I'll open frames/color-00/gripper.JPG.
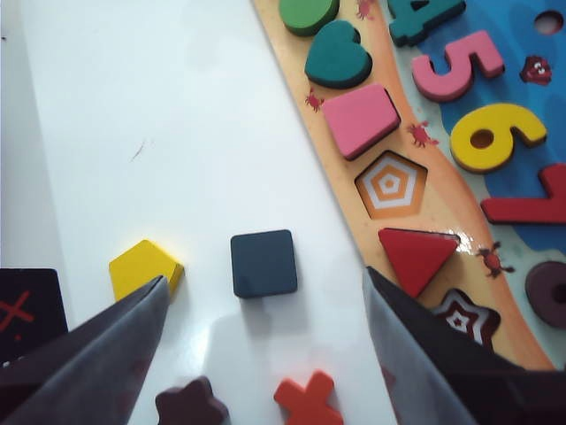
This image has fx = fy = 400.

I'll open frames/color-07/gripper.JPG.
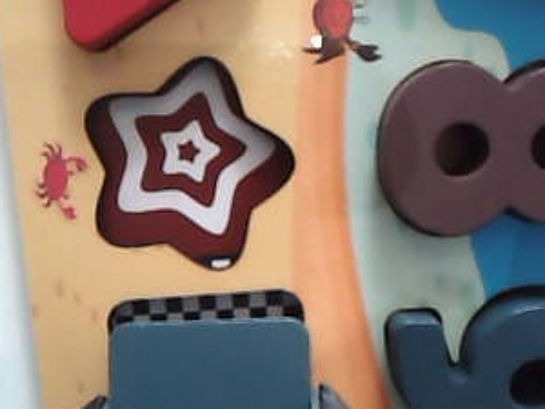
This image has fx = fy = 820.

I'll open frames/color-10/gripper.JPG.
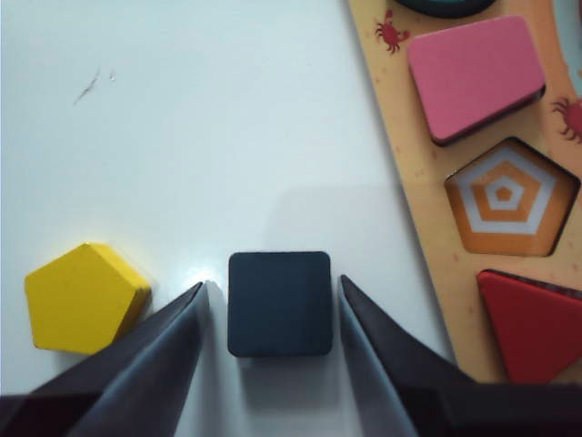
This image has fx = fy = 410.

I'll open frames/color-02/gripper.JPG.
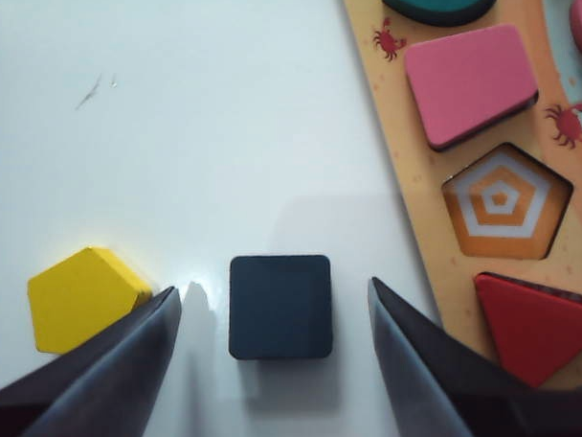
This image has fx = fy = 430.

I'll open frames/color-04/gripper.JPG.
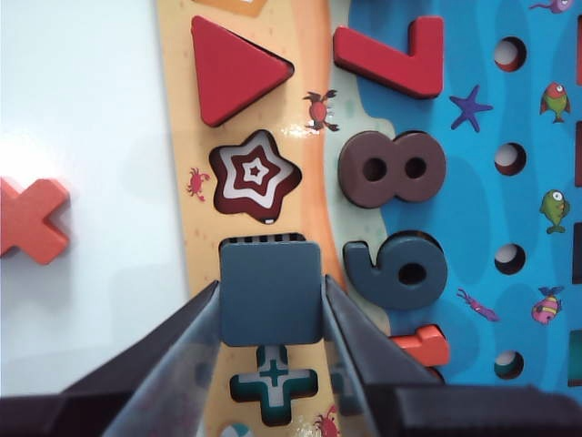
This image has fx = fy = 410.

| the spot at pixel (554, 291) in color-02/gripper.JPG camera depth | 12.6 centimeters |
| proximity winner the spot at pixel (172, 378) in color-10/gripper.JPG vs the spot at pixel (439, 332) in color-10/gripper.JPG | the spot at pixel (172, 378) in color-10/gripper.JPG |
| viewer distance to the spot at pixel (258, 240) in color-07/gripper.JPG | 13.9 centimeters |
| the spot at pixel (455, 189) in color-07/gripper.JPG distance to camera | 13.1 centimeters |
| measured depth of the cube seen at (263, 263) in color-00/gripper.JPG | 20.2 centimeters |
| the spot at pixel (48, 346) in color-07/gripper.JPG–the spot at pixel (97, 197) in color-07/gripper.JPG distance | 2.7 centimeters |
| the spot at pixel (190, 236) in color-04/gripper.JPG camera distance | 15.7 centimeters |
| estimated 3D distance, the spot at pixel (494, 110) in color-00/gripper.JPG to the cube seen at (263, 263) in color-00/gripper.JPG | 13.0 centimeters |
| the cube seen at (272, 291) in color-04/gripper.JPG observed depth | 12.7 centimeters |
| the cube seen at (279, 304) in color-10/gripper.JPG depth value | 12.6 centimeters |
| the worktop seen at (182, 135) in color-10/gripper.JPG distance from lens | 14.2 centimeters |
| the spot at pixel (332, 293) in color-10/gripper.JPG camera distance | 13.6 centimeters |
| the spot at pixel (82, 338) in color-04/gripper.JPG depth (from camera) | 15.5 centimeters |
